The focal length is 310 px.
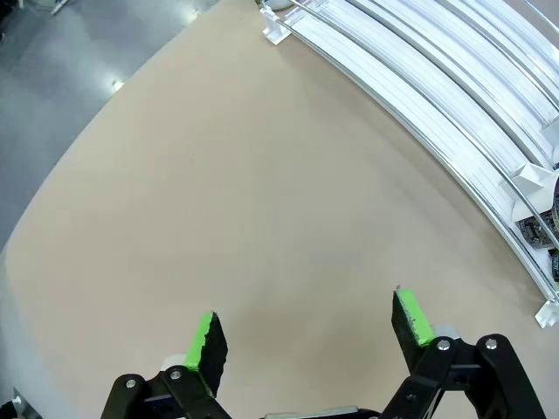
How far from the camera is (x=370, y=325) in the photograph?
0.235 meters

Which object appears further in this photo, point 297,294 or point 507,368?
point 297,294

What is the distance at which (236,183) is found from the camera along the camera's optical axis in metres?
0.265

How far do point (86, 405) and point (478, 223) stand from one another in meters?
0.456

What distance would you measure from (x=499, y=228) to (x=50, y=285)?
47.1cm

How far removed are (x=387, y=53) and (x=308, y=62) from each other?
2.84 inches

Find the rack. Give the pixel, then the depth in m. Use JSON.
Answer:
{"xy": [437, 87], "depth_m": 0.232}

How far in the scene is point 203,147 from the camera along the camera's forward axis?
27.4cm

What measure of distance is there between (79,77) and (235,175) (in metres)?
1.939

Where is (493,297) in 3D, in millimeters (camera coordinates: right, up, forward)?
(172, -61, 216)

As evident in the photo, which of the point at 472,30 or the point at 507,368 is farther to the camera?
the point at 472,30

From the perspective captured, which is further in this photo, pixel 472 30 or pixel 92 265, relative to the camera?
pixel 92 265

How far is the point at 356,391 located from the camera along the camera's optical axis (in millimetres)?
231

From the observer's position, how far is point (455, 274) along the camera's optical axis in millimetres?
225

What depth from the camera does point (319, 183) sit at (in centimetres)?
25.2

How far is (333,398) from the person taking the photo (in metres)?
0.234

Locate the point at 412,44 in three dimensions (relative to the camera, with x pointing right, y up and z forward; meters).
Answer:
(0.116, 0.163, 0.239)

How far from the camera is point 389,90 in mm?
241
